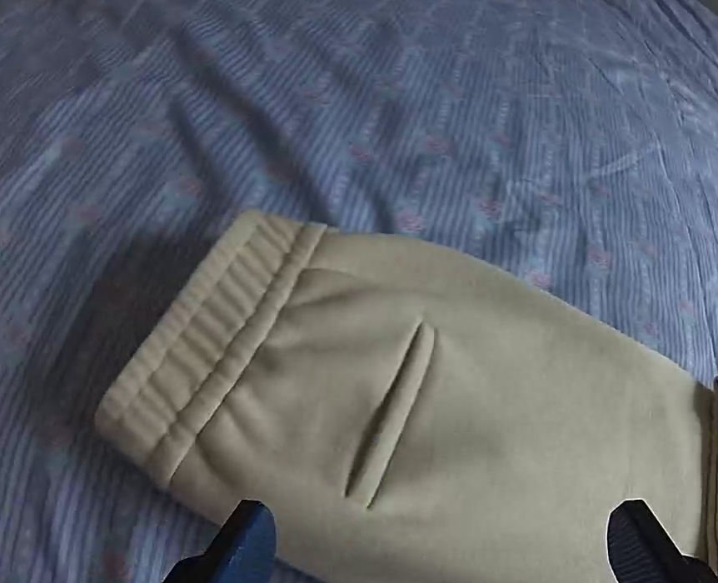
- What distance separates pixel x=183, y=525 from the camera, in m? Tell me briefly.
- Relative to the camera, pixel x=183, y=525 sits at a depth of 0.211 m.
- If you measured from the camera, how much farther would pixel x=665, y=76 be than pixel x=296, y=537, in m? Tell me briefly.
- Pixel x=665, y=76 is more remote from the camera than pixel x=296, y=537 by 0.492 m.
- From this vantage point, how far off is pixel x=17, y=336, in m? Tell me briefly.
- The distance between the lens and pixel x=17, y=336 is 0.235 m.
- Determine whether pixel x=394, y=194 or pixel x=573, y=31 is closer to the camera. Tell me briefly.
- Measured from the camera, the closer of pixel x=394, y=194 and pixel x=573, y=31 is pixel x=394, y=194.
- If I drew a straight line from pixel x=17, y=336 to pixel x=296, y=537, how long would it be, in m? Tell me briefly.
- Measured point to point, pixel x=17, y=336 and pixel x=296, y=537 are 0.186 m apart.
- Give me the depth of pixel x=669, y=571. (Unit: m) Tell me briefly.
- The distance between the lens and pixel x=669, y=571 is 0.066 m.
